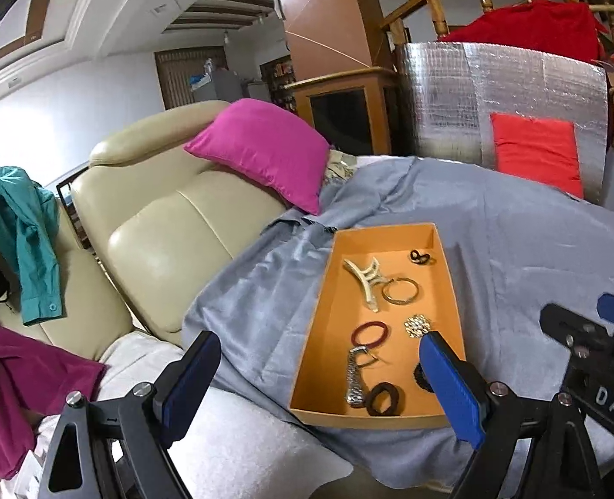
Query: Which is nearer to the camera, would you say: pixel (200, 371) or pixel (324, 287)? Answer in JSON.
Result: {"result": "pixel (200, 371)"}
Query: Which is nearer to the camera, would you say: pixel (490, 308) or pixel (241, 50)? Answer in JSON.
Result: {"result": "pixel (490, 308)"}
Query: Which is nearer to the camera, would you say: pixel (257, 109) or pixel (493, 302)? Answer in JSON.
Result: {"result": "pixel (493, 302)"}
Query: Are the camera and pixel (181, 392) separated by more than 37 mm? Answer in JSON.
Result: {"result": true}
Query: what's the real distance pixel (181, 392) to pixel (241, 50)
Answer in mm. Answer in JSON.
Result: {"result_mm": 6083}
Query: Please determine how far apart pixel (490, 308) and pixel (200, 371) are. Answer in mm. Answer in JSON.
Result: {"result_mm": 415}
